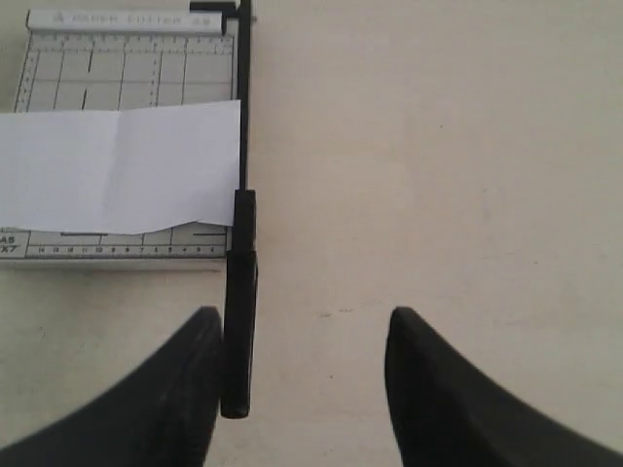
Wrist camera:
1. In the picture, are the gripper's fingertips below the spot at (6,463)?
no
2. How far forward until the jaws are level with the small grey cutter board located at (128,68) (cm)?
31.7
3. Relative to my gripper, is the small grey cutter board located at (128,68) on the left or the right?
left
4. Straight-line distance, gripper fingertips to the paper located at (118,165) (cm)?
29.6
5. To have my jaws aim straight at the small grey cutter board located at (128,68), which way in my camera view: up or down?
up
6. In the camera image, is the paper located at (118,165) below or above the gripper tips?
above
